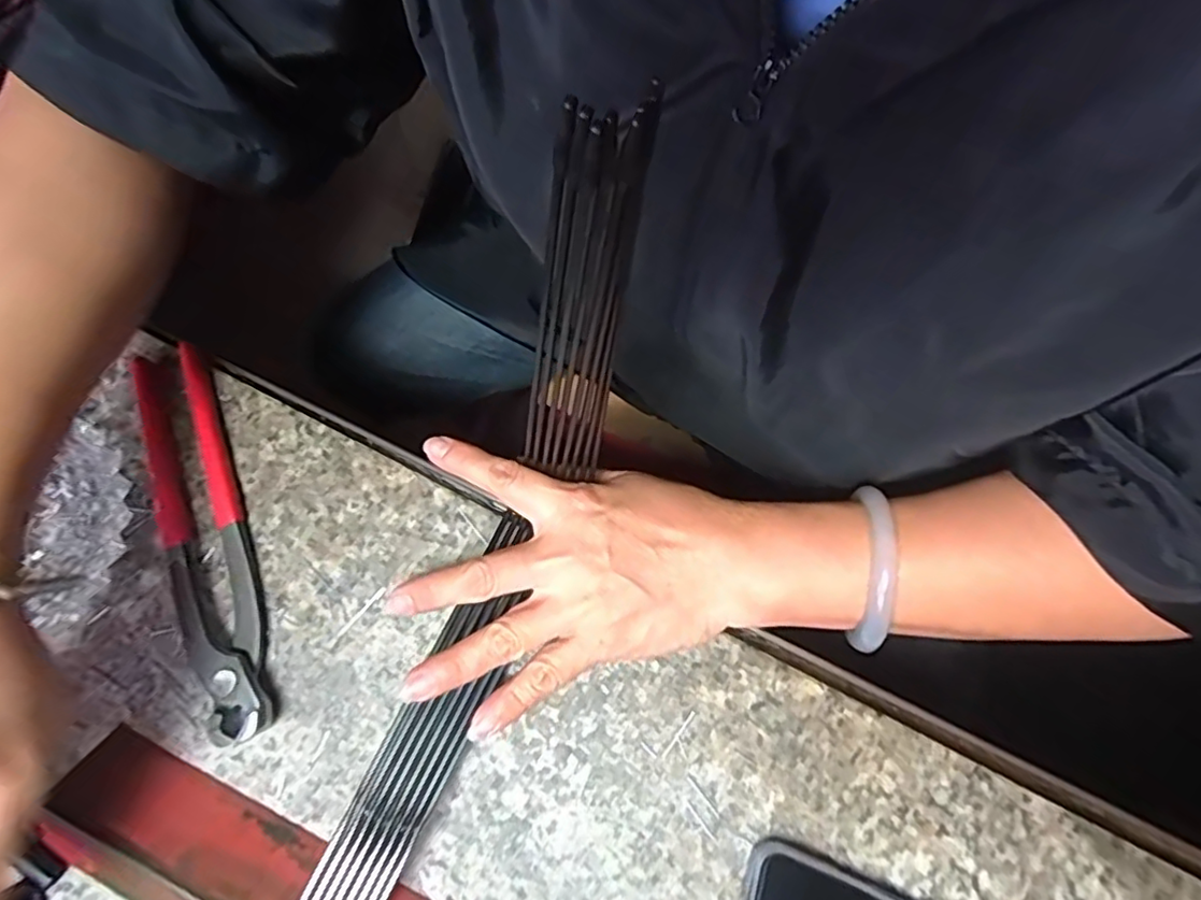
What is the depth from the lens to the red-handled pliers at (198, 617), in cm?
30.8
